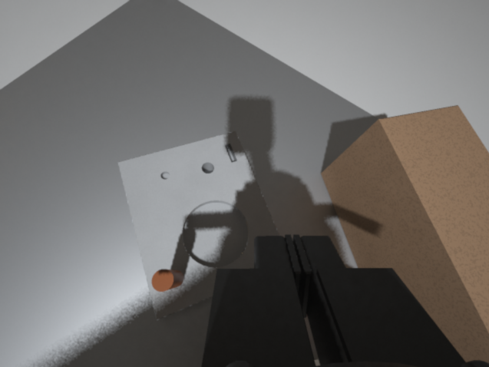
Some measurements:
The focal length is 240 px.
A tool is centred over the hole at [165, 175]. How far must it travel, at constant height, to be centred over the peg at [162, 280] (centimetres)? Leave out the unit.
6.8
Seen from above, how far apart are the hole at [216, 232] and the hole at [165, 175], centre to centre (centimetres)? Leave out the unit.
5.3
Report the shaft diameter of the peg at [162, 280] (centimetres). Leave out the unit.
0.9
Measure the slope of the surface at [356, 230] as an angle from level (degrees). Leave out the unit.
90
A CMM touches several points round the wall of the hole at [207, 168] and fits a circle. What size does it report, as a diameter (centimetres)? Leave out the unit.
0.9
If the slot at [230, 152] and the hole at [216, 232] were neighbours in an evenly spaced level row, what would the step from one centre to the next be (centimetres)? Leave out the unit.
5.9
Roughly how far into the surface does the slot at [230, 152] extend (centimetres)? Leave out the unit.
0.8
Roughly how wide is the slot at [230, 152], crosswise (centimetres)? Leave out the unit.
0.4
